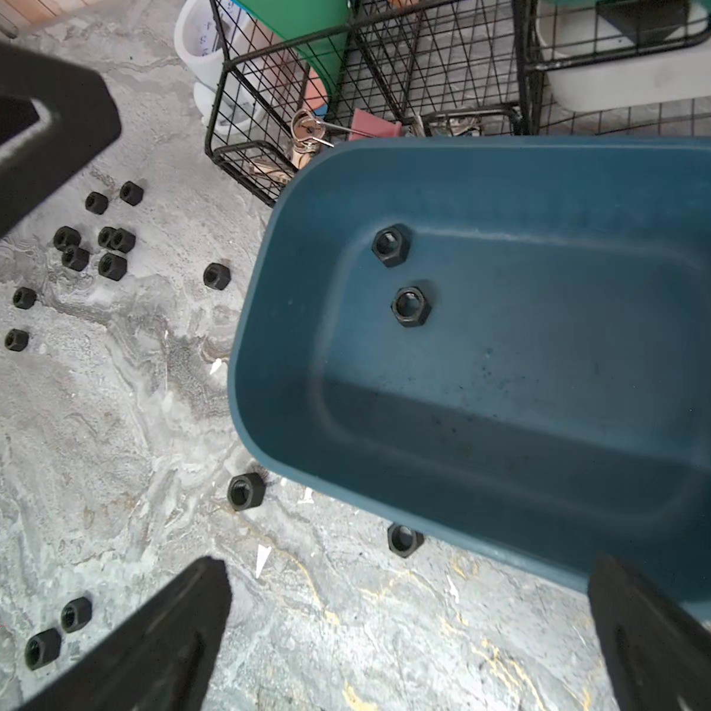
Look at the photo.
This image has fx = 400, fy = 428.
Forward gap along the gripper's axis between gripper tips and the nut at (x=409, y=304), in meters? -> 0.174 m
